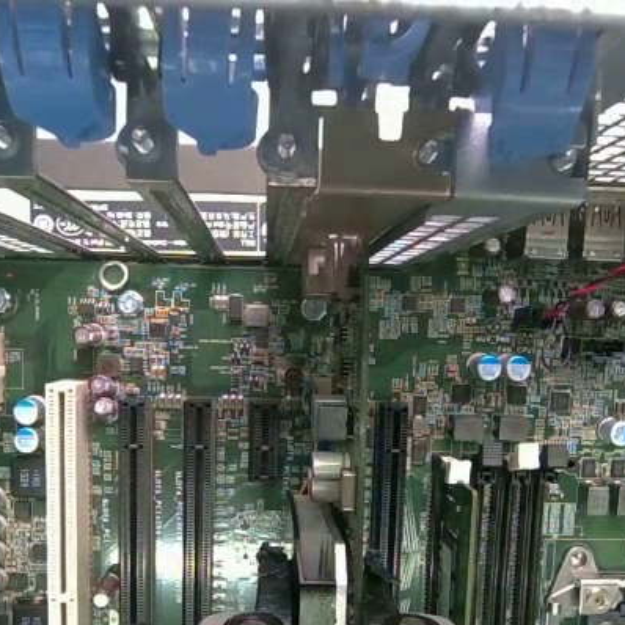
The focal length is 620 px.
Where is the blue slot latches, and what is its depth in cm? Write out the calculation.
Pixel: (209, 71)
Opposite edges: (163, 83), (251, 79)
Span in the image = sqrt((251 - 163)^2 + (83 - 79)^2) = 88 px
Actual span: about 1.1 cm
Distance from the camera = focal length * actual span / span in the image = 620 * 1.1 / 88 = 7.8 cm
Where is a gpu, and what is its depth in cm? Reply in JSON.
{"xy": [321, 621], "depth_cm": 12.7}
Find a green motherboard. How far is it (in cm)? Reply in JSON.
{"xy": [263, 330], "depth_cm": 19.9}
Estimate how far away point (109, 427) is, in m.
0.198
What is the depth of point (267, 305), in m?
0.199
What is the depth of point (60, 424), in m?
0.188
